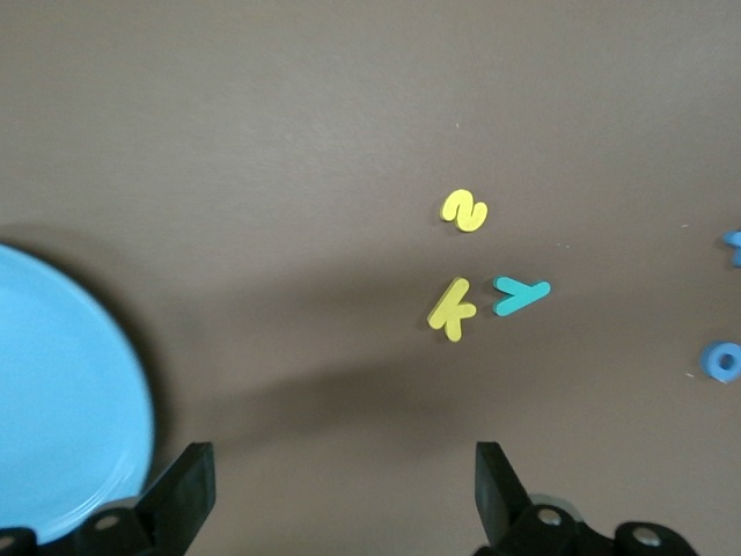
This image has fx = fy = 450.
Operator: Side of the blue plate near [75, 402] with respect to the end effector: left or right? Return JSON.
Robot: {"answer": "left"}
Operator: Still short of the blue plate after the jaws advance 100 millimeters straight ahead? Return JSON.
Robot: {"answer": false}
